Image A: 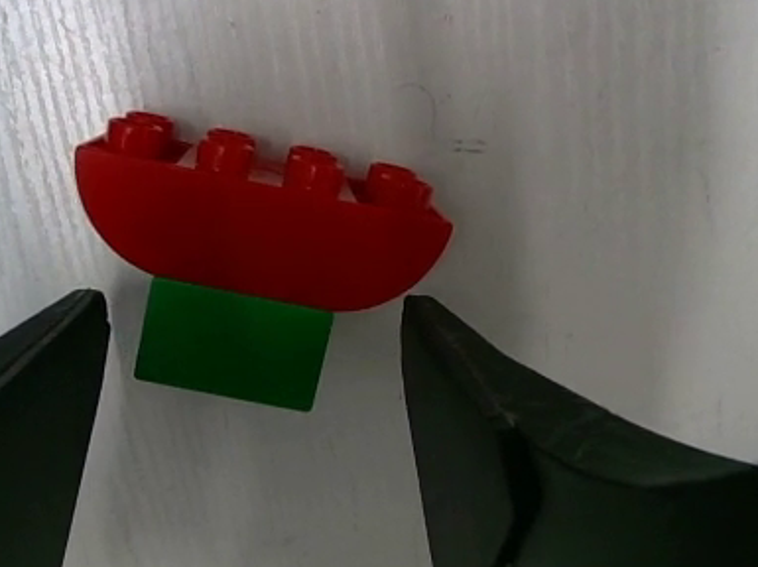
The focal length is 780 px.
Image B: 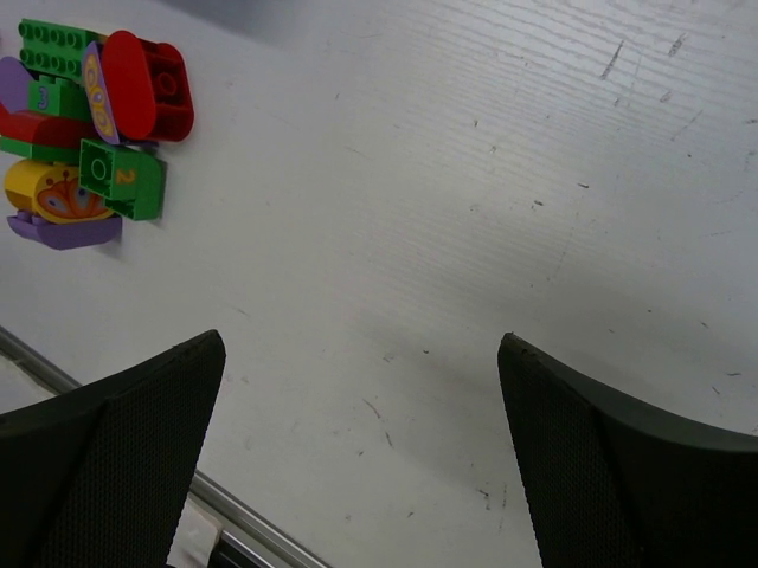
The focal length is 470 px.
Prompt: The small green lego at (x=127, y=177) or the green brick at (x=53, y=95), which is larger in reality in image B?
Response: the small green lego

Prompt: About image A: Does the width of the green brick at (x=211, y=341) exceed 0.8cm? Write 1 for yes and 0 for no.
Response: 1

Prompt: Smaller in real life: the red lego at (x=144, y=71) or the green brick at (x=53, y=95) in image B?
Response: the green brick

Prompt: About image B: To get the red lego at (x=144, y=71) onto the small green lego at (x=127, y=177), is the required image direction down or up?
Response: down

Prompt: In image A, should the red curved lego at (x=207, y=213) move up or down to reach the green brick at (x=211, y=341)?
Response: down

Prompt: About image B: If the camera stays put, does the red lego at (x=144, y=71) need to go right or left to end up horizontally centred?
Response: right

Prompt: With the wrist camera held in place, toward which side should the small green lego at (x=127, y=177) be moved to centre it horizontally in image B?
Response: right

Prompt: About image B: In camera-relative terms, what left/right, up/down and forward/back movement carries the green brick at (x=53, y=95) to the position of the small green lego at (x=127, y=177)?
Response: right 4.4cm / down 5.1cm / forward 0.7cm

